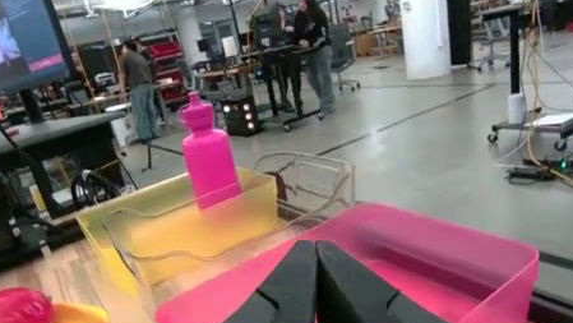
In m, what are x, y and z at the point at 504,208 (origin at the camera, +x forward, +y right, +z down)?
(2.337, 1.226, 0.268)

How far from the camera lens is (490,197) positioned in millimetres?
2489

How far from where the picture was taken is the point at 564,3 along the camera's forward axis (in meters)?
2.73

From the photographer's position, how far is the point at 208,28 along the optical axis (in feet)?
19.19

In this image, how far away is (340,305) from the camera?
76 mm

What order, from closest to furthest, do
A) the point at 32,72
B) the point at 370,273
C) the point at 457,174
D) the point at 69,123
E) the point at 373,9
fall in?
1. the point at 370,273
2. the point at 32,72
3. the point at 69,123
4. the point at 457,174
5. the point at 373,9

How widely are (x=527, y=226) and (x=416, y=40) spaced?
4354 mm

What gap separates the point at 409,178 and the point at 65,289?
274.2cm

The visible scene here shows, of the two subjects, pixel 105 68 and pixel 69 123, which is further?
pixel 105 68

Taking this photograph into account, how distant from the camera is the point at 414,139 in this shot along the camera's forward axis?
3897 mm

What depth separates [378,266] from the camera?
0.45 metres

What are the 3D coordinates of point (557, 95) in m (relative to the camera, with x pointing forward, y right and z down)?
(3.624, 2.319, -0.566)

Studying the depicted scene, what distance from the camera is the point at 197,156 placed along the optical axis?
24.11 inches

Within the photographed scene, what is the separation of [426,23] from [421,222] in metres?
6.04

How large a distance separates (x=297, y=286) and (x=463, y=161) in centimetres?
333.5

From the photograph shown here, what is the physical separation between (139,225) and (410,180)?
2.57 m

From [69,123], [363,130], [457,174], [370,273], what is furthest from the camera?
[363,130]

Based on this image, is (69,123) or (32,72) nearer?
(32,72)

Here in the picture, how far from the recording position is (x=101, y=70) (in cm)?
552.1

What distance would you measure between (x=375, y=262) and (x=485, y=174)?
8.816 feet

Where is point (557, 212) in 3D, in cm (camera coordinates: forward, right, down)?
(219.1, 142.5, 27.1)

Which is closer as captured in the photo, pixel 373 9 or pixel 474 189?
pixel 474 189

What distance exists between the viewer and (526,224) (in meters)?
2.13
